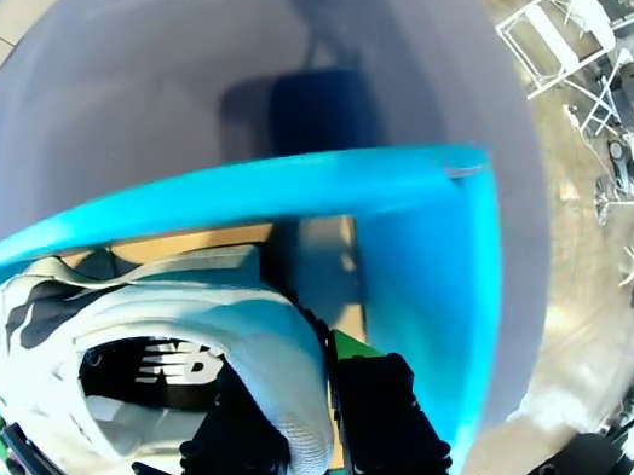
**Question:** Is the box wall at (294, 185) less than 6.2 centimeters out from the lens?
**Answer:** yes

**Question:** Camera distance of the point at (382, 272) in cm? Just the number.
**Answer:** 13.2

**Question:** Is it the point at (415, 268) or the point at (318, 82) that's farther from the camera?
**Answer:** point at (318, 82)

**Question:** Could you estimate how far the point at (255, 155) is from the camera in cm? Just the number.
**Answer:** 18.0

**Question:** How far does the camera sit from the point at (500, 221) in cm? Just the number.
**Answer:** 19.5

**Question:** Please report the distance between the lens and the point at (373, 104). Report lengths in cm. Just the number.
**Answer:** 18.1

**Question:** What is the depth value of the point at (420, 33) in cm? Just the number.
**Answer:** 17.6

